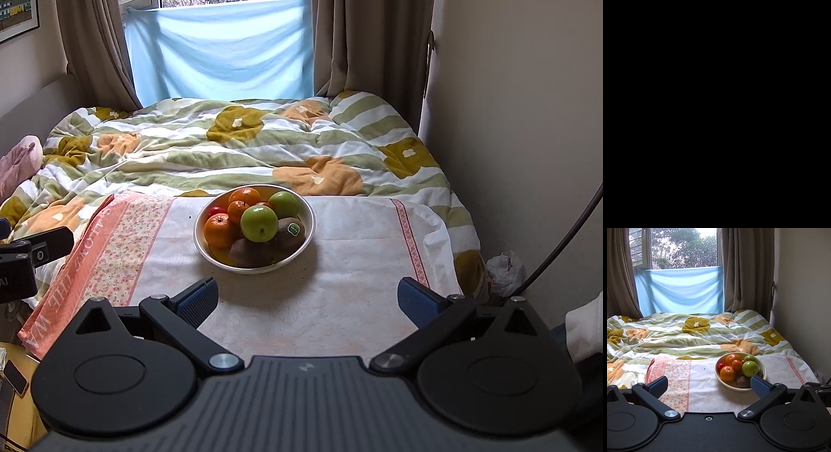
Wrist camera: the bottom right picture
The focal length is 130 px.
is the striped quilt at pixel column 676, row 338 closer than 50 centimeters to the camera
(Y/N)
N
Taking depth into account, what's the distance between the bowl at pixel column 764, row 369 and the cloth at pixel column 704, row 383?
23.2 centimeters
Work out how far the surface at column 780, row 279 is from the striped quilt at pixel column 676, row 338.
128.8 centimeters
In terms of distance to the camera, which is greater: the surface at column 771, row 247 or the bowl at pixel column 764, row 369?
the surface at column 771, row 247
From where this photo was taken, how far away is the cloth at pixel column 704, row 383?
43.8 centimeters
Checking: how far is the surface at column 679, row 307 from my camera right now?
159.8 centimeters
